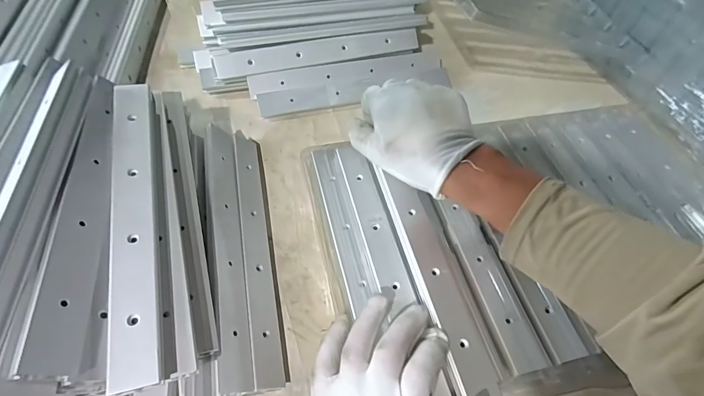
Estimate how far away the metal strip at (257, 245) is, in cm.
37.2
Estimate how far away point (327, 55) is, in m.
0.489
